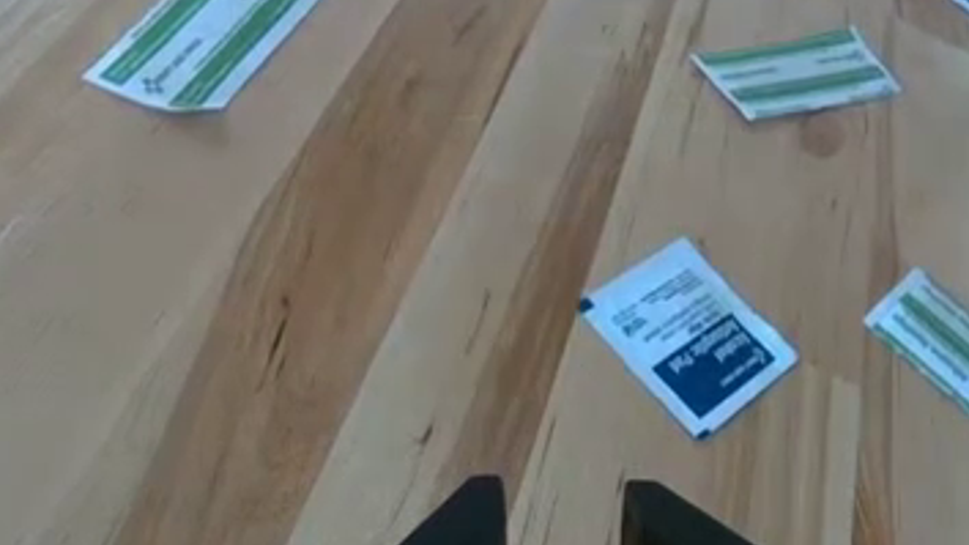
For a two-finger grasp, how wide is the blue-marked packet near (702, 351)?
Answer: roughly 5.0cm
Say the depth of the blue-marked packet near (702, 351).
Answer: roughly 25.0cm
